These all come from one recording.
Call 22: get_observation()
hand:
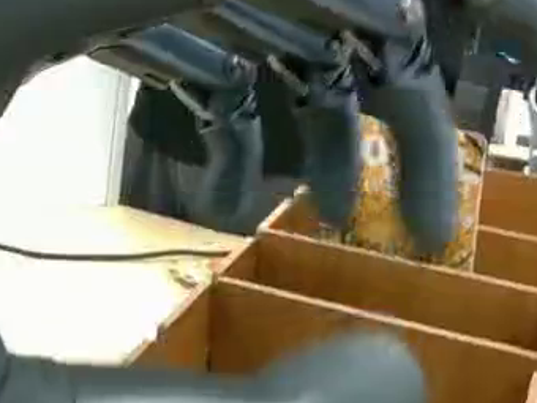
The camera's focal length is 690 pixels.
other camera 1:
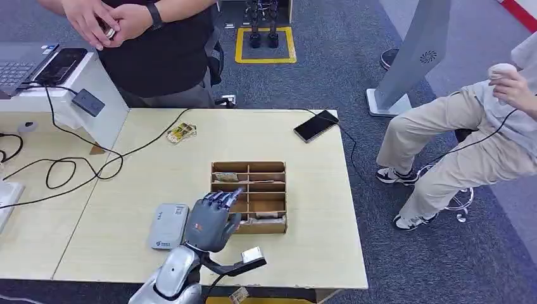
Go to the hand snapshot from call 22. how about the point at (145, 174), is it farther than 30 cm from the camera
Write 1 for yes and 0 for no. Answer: 1
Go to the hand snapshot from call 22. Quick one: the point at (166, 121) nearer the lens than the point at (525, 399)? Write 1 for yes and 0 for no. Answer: 0
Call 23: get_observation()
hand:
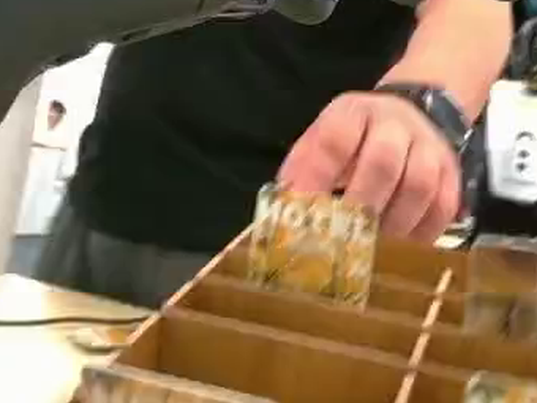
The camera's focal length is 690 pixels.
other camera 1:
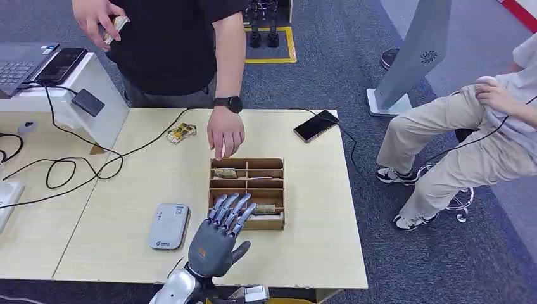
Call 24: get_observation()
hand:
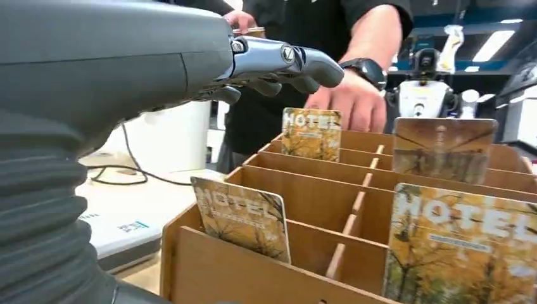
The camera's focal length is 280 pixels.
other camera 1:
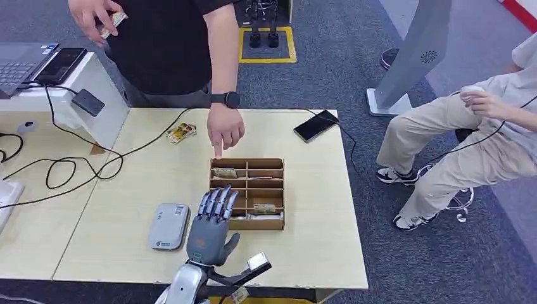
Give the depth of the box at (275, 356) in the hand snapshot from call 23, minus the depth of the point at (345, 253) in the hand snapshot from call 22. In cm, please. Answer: 3.2 cm
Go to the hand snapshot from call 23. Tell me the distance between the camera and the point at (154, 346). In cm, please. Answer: approximately 25.3 cm
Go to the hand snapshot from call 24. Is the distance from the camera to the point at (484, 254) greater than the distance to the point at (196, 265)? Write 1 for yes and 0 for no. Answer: 0
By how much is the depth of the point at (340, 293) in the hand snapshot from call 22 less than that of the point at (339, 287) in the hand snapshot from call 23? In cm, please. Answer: 6.0 cm
